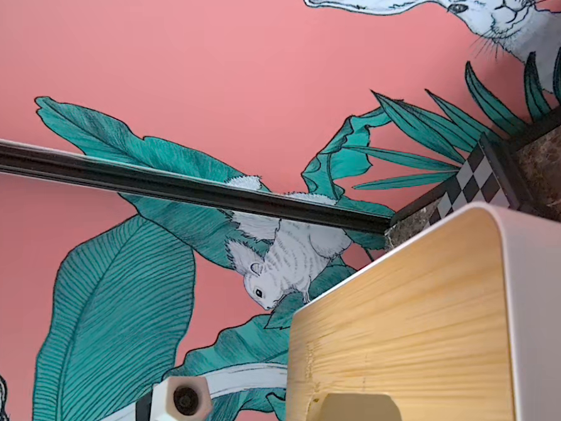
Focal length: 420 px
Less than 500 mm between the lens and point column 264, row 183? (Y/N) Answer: N
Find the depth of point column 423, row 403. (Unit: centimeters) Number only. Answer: 11
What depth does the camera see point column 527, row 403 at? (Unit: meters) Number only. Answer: 0.07
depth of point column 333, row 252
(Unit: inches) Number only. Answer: 33
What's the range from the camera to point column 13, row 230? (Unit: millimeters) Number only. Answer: 757
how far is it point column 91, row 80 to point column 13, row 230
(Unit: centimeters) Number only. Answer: 30
